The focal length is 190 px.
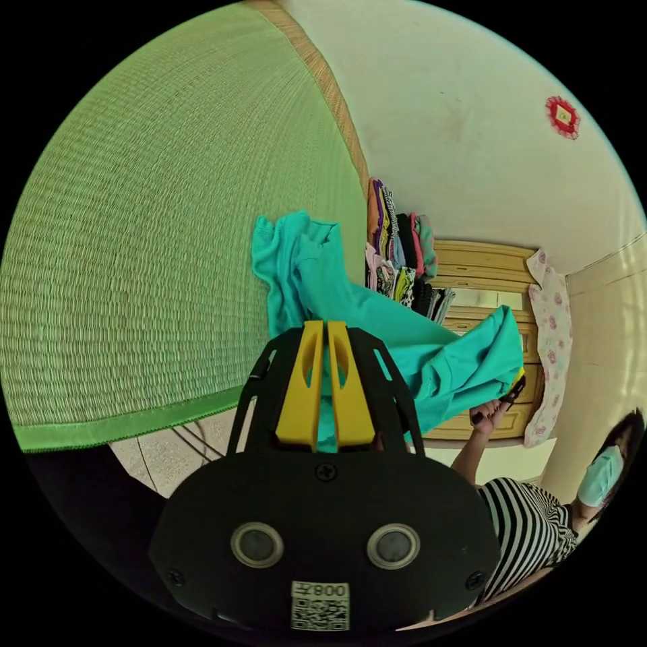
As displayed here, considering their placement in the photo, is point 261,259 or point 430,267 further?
point 430,267

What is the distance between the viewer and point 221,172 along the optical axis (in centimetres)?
14.0

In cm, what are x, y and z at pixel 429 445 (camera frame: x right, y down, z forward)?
(107.8, 118.4, 157.9)

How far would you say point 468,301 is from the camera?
1.520 meters

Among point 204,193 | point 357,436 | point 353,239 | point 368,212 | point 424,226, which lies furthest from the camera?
point 424,226

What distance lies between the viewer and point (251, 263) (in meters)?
0.210

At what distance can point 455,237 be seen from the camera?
5.024 feet

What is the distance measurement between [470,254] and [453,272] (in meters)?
0.297

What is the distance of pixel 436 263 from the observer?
121.9 cm

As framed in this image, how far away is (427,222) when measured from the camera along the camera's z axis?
3.874 ft

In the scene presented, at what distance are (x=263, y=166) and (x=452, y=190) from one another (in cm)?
141.5

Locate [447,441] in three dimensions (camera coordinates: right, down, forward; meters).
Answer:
(1.299, 1.180, 1.576)

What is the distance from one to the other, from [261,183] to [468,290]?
6.522 feet

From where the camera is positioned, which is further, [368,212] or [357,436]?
[368,212]

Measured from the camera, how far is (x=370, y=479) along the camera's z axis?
0.045m

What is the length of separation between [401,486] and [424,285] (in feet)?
4.930

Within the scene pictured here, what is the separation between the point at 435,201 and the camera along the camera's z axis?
42.81 inches

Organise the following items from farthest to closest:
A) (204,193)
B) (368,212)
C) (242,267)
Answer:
(368,212)
(242,267)
(204,193)

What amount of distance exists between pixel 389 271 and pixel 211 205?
2.970 ft

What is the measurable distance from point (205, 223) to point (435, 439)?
2.337 m

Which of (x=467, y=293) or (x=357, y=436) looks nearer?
(x=357, y=436)

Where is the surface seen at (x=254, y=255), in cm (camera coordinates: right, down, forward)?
(-8.6, -9.0, 21.1)

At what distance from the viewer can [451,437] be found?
153.4 cm
